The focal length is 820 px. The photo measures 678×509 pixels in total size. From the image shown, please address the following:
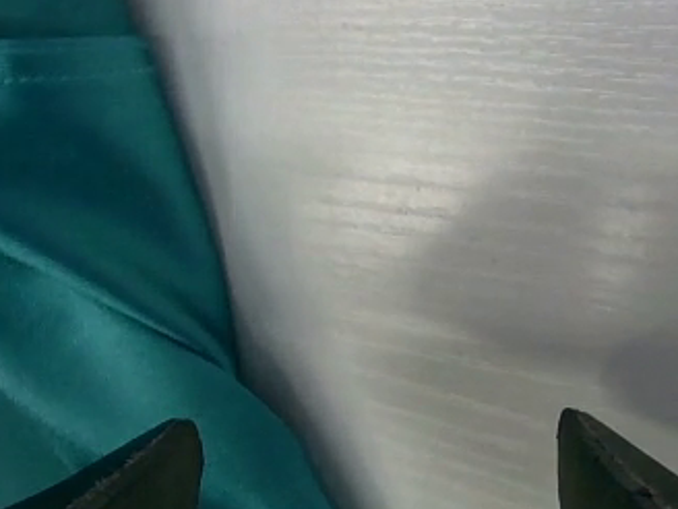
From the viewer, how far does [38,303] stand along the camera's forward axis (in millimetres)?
187

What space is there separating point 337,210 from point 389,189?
0.046ft

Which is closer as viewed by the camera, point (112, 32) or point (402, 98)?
point (402, 98)

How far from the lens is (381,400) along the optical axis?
18.7 cm

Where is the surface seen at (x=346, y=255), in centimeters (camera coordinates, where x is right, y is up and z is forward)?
(0.2, 0.0, 17.8)

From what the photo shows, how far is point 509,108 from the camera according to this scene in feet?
0.481

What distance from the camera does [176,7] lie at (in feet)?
0.590

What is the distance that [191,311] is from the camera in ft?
0.628

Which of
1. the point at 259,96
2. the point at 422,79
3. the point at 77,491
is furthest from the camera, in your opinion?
the point at 259,96

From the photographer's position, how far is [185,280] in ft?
0.624

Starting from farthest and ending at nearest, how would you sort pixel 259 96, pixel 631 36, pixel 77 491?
pixel 259 96 > pixel 631 36 > pixel 77 491

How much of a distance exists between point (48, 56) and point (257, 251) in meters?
0.058

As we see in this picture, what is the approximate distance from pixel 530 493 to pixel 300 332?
0.211 feet

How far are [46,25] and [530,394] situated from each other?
0.124m

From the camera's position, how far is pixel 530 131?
14.6 cm

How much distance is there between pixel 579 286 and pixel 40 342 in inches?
4.71

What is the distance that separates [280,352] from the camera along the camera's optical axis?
0.653 feet

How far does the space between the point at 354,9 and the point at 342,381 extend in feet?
0.272

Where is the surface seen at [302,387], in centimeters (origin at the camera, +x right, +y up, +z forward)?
(-0.9, -3.3, 19.9)

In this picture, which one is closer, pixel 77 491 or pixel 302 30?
pixel 77 491

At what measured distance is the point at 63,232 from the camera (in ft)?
0.581

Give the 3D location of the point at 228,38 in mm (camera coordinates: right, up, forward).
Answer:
(-22, 44, 175)

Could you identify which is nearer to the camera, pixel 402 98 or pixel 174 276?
pixel 402 98
